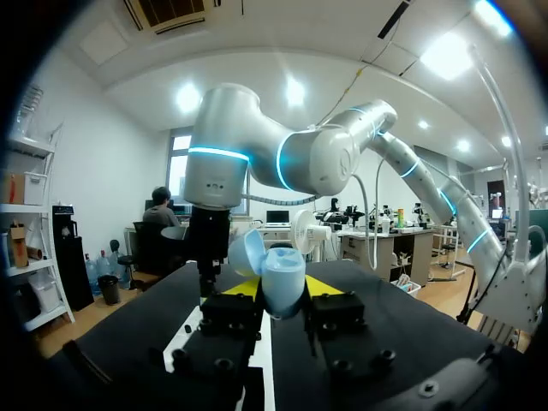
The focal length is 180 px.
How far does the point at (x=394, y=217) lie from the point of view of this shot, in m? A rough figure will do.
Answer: I'd estimate 1.99 m.
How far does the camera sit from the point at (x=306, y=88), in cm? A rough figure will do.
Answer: Looks like 191 cm.
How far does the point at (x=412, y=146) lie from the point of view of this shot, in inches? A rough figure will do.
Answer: 121 in.
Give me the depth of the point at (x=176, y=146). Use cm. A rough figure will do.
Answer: The depth is 293 cm.
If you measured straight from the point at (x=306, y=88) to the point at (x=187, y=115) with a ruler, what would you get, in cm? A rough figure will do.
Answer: Estimated: 186 cm.
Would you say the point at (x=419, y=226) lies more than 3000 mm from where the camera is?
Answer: No.
